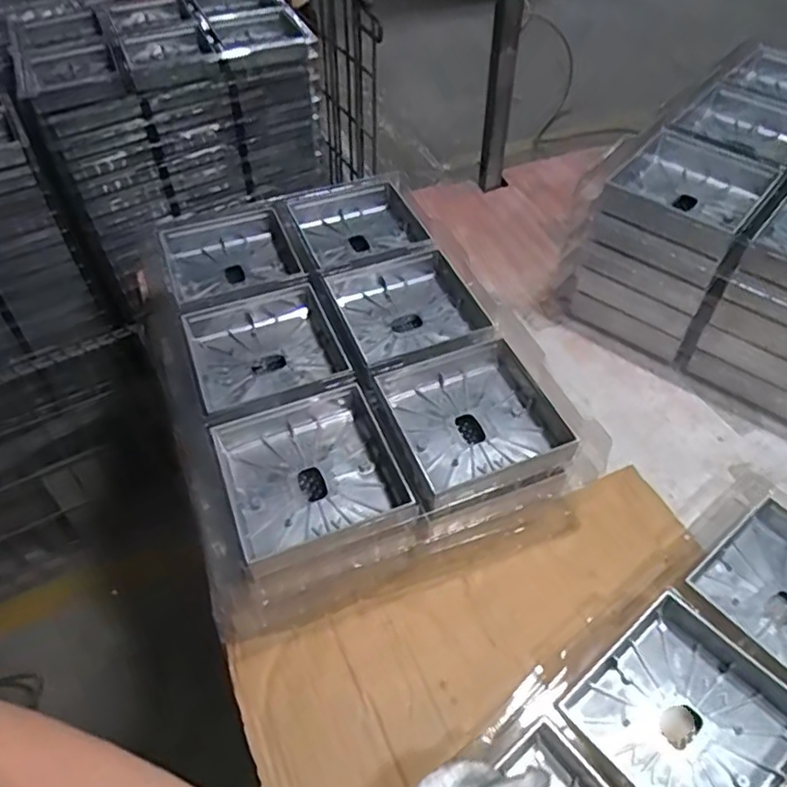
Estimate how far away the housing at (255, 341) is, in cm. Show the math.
Endpoints: (193, 366), (329, 329)
Real size ~ 13.7 cm
Size in pixels = sqrt((329 - 193)**2 + (366 - 329)**2) = 141 px
Focal length ~ 630 px
Distance = focal length * real size / size in pixels = 630 * 13.7 / 141 = 61.2 cm
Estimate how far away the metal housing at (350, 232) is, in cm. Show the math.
Endpoints: (300, 237), (410, 206)
Real size ~ 13.4 cm
Size in pixels = sqrt((410 - 300)**2 + (237 - 206)**2) = 114 px
Distance = focal length * real size / size in pixels = 630 * 13.4 / 114 = 74.1 cm
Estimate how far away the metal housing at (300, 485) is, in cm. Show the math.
Endpoints: (231, 508), (391, 456)
Real size ~ 14.0 cm
Size in pixels = sqrt((391 - 231)**2 + (508 - 456)**2) = 168 px
Distance = focal length * real size / size in pixels = 630 * 14.0 / 168 = 52.5 cm
